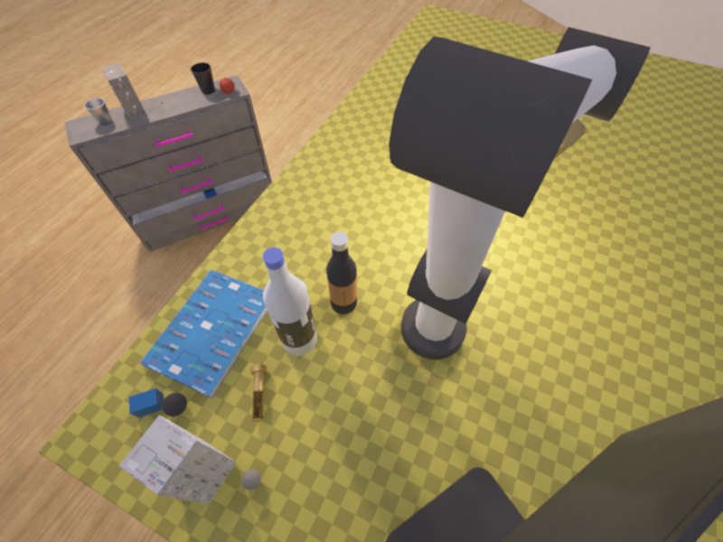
Q: is the block seen at <145, 403> nearer to camera compared to the point at <628, 180>
Return a boolean.
A: True
Q: Given the point at <623, 166> and the ball seen at <251, 480>, return the one farther from the camera. Use a full sentence.
A: From the camera's viewpoint, the farther of the point at <623, 166> and the ball seen at <251, 480> is the point at <623, 166>.
Q: Which would the camera see as farther away: the bolt seen at <258, 390> or the point at <598, 461>? Use a full sentence.
A: Between the bolt seen at <258, 390> and the point at <598, 461>, the object deeper in the scene is the bolt seen at <258, 390>.
Q: Measure the ball seen at <251, 480> to the block seen at <145, 403>, straight line. Use millimeters. Use a full sentence.
A: Measured point to point, the ball seen at <251, 480> and the block seen at <145, 403> are 246 millimetres apart.
Q: Give me the range from the camera to the point at <111, 394>. Use millimeters. Use a full sentence.
A: The image puts the point at <111, 394> at a depth of 768 millimetres.
Q: How far is the point at <495, 512> away from the bolt seen at <258, 390>, in millimeters? Use a full sentence.
A: The bolt seen at <258, 390> lies at a distance from the point at <495, 512> of about 463 millimetres.
